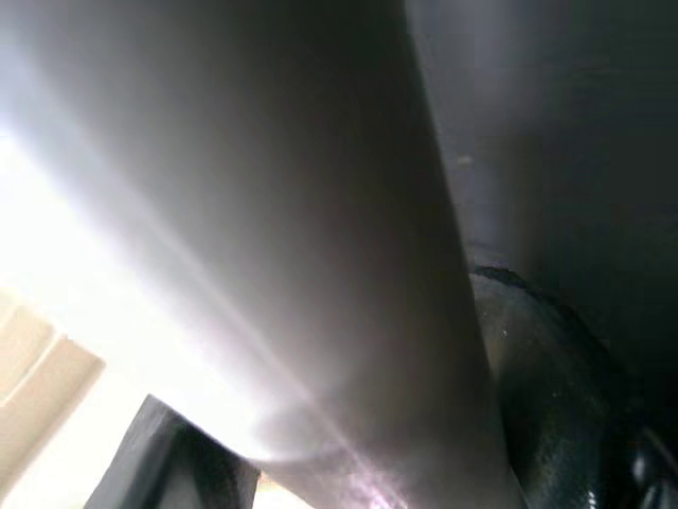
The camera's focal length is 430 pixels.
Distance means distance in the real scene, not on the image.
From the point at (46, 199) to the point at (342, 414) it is 5 cm.
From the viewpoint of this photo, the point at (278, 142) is 5 cm away.
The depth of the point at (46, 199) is 5 cm.
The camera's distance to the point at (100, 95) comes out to 4 cm.
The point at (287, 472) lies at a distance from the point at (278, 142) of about 5 cm.
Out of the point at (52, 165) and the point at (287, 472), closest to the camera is the point at (52, 165).
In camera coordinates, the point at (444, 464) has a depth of 6 cm.
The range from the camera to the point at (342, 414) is 6 cm.
